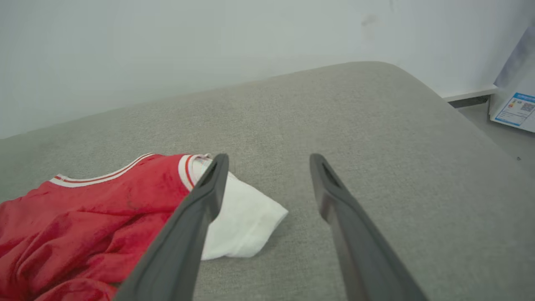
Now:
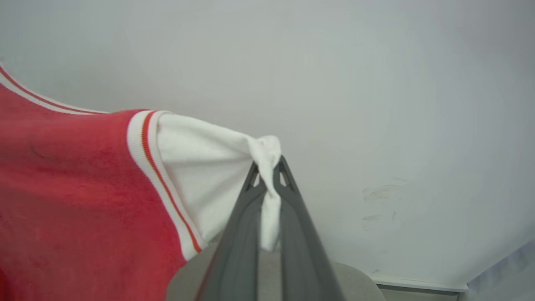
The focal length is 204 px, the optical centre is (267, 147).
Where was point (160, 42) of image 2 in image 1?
out of view
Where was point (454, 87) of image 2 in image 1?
out of view
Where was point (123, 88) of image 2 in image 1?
out of view
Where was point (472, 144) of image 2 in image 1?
out of view
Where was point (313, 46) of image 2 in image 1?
out of view
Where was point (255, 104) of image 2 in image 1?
out of view
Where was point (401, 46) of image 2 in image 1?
out of view
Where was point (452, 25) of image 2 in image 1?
out of view
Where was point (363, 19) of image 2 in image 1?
out of view
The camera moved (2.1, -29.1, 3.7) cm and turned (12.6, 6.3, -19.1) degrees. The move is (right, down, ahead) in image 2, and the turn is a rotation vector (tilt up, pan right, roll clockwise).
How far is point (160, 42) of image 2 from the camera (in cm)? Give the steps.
Match in image 1: out of view, so can't triangulate
Depth by eye ≈ 34.4 cm
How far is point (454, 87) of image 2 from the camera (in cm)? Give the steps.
Match in image 1: out of view, so can't triangulate
Depth by eye ≈ 37.2 cm
